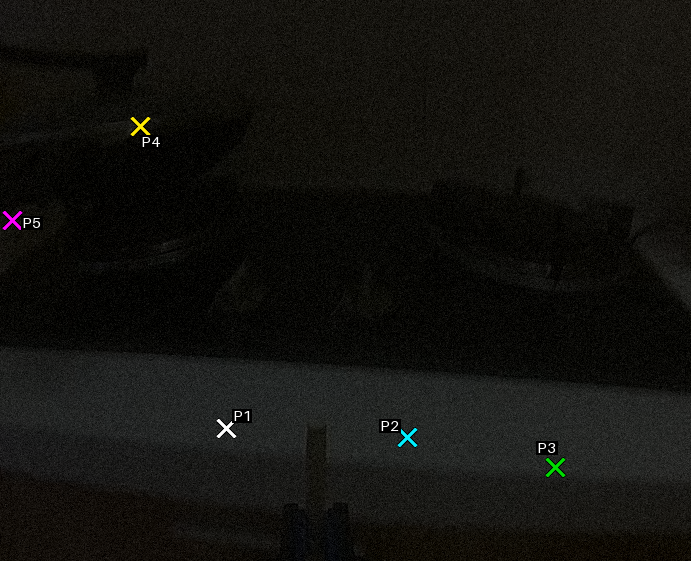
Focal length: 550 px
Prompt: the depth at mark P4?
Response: Approx. 42.2 centimeters.

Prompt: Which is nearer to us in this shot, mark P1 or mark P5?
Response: Mark P1.

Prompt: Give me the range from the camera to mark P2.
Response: Approx. 30.7 centimeters.

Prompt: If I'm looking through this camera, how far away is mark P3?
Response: Approx. 28.4 centimeters.

